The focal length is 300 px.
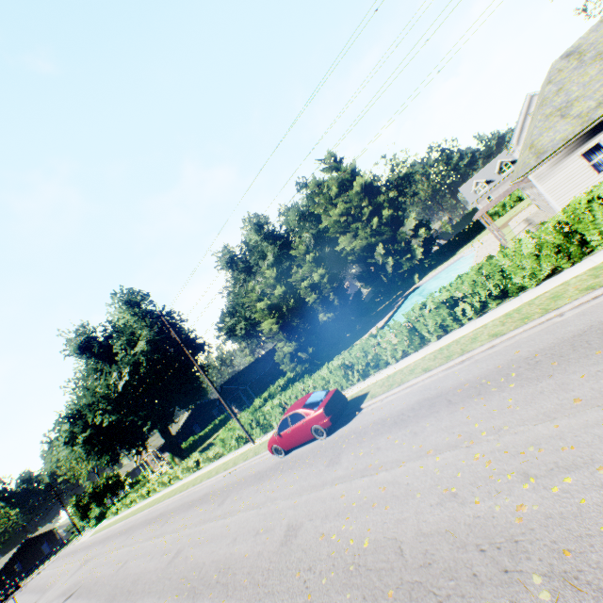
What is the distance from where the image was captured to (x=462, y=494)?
5.25 meters

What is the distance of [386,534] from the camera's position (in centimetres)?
562

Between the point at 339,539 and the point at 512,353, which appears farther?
the point at 512,353

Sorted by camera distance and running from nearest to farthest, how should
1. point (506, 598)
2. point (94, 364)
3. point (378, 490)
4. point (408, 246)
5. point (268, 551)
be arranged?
point (506, 598) < point (378, 490) < point (268, 551) < point (94, 364) < point (408, 246)

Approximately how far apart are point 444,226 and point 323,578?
74.1m

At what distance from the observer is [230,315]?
188ft

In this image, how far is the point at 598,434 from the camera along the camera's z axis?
4488 mm

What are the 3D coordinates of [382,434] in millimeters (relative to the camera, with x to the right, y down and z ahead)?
(2505, 4097, 9266)

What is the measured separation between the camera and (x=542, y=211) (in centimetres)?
2478

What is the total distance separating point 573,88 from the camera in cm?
1711

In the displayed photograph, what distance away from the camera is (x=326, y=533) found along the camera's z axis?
22.6ft

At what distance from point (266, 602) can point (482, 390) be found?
6.81 m

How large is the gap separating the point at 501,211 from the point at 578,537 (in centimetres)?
5166

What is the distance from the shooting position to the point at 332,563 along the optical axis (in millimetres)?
5930

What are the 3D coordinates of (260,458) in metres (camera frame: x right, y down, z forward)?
(-2.32, 8.89, 17.09)

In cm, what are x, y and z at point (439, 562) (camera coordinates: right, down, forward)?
(204, 385, 445)

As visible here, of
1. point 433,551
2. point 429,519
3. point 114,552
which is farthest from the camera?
point 114,552

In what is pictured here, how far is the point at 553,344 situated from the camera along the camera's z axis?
288 inches

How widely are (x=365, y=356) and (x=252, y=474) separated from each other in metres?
8.33

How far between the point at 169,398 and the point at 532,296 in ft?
118

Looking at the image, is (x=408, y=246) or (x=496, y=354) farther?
(x=408, y=246)

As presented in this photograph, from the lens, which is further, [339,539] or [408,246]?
[408,246]

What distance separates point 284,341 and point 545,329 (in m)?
26.4
